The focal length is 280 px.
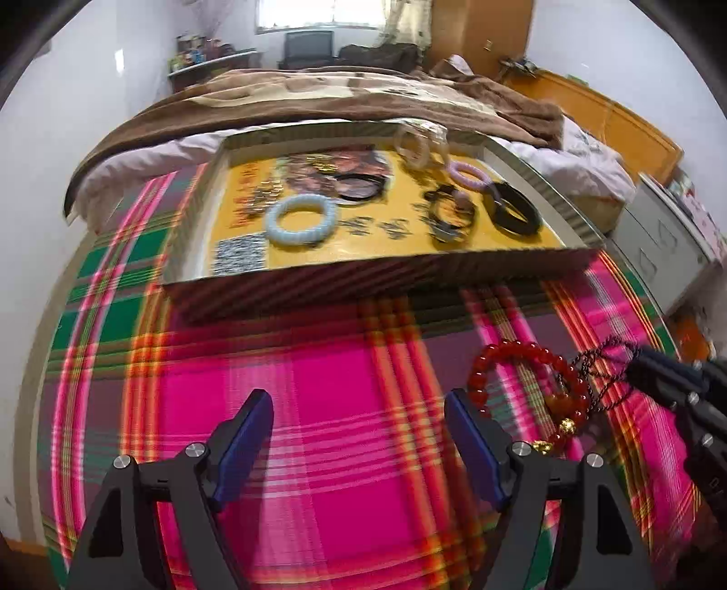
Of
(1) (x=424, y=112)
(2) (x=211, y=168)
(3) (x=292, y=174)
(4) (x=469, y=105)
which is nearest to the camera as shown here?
(2) (x=211, y=168)

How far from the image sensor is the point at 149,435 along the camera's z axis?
102 millimetres

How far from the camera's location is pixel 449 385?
0.132 meters

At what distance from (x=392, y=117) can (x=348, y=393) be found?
663 millimetres

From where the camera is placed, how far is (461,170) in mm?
263

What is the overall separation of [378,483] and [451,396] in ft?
0.159

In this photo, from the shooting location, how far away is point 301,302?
14.7 cm

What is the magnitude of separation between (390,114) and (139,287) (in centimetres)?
64.4

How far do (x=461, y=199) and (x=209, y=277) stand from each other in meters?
0.195

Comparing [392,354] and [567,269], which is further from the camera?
[567,269]

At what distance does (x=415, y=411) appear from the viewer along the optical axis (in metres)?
0.123

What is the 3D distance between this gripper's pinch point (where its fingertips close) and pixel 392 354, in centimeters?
2.5

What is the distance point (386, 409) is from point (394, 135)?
0.996 feet

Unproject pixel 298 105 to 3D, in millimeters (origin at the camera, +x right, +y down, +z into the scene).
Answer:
(-161, -553, 556)

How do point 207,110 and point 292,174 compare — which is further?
point 207,110

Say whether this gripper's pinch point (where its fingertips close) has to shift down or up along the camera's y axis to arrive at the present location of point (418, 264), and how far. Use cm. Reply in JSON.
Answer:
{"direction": "up", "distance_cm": 6.2}

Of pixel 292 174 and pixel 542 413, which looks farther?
pixel 292 174

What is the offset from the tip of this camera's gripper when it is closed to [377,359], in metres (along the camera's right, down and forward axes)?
(0.009, -0.014, 0.008)

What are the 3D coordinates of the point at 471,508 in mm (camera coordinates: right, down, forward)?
(50, 85, 97)

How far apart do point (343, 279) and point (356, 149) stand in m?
0.219

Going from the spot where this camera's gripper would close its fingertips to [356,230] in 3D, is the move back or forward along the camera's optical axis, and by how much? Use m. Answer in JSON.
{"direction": "forward", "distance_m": 0.056}

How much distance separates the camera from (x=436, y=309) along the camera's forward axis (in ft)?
0.520

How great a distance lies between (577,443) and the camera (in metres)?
0.111

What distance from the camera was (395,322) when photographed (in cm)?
15.1

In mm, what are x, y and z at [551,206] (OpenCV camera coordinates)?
(196, -114, 221)

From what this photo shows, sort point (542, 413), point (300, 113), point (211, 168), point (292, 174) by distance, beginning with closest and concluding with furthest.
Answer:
1. point (542, 413)
2. point (211, 168)
3. point (292, 174)
4. point (300, 113)

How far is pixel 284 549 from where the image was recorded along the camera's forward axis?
0.083 meters
